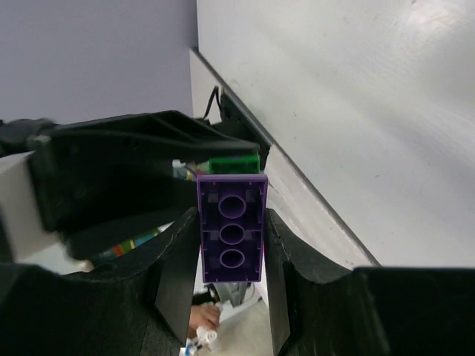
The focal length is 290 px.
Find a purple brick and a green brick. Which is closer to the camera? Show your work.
Purple brick: pixel (231, 199), depth ≈ 14.2 cm
Green brick: pixel (246, 165), depth ≈ 18.9 cm
Compare the depths: 14.2 < 18.9
Closer: purple brick
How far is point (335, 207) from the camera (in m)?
0.44
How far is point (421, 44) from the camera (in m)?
0.25
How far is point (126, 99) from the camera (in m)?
0.78
